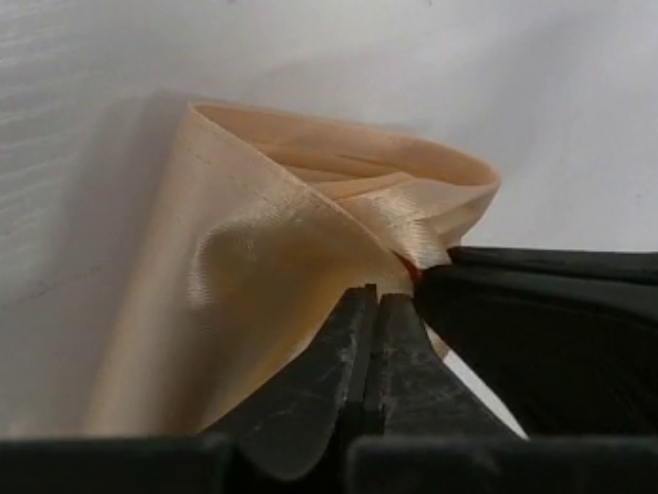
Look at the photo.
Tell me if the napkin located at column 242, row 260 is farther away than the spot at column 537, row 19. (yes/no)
no
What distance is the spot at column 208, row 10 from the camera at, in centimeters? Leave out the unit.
15.2
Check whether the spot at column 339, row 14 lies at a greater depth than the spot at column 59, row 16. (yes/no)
yes
